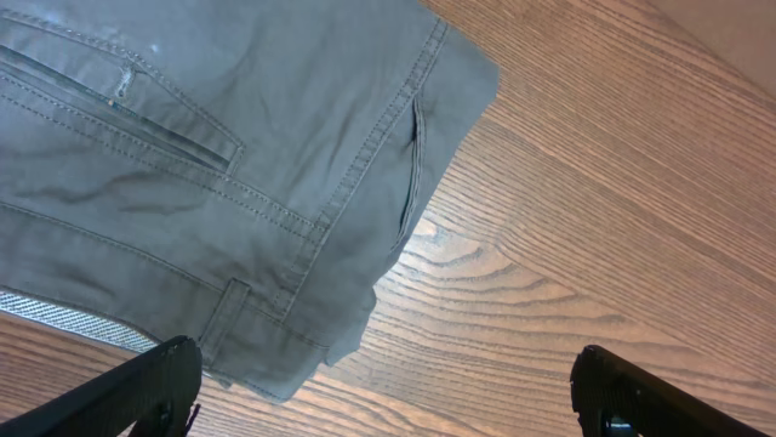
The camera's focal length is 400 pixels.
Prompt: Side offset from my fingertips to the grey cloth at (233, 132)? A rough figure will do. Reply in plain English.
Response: Best guess: 3 inches left.

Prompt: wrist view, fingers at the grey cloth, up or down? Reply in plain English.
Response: Looks like up.

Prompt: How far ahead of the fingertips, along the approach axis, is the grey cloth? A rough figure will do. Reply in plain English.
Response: Around 6 inches to go.

